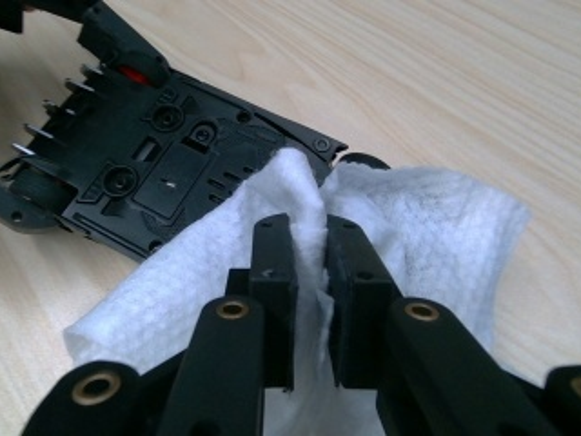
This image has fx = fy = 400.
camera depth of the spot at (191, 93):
13.8 cm
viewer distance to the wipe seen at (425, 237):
11.0 cm
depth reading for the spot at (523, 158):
17.0 cm
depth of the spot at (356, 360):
7.0 cm
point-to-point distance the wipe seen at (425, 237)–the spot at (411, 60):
13.0 cm
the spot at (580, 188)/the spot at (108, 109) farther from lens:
The spot at (580, 188)
